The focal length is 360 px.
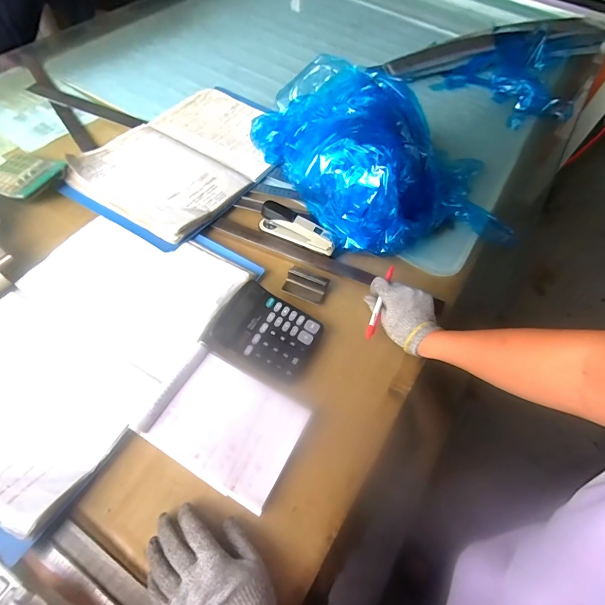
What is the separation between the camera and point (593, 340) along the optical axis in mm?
344

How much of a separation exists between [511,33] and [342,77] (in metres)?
0.78

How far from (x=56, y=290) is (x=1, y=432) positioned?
225 millimetres

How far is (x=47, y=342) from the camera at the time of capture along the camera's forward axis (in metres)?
0.55

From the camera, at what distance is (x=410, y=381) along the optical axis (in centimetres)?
57.1

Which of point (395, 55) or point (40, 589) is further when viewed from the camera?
point (395, 55)

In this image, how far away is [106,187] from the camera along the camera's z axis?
70.5 cm

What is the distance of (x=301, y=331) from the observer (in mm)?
560

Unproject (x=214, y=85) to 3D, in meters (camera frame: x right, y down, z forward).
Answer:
(-0.241, -0.594, 0.972)

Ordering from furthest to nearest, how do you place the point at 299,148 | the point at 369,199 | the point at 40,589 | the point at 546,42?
1. the point at 546,42
2. the point at 299,148
3. the point at 369,199
4. the point at 40,589

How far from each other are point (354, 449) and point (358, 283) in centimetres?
27.4

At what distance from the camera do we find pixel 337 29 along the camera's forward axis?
1.18 m

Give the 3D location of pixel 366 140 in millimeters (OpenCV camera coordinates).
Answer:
(102, -258, 567)

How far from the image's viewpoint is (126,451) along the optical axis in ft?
1.60

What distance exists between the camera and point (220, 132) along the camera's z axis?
83.2 centimetres

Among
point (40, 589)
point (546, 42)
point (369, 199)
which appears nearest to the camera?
point (40, 589)

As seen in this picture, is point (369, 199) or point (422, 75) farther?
point (422, 75)

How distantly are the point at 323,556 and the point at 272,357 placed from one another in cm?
25.4

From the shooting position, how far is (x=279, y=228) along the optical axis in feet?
2.20

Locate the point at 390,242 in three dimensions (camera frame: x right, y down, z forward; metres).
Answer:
(0.152, -0.105, 0.616)

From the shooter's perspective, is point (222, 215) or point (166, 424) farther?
point (222, 215)

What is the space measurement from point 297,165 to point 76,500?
0.62 m

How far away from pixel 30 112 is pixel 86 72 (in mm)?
200
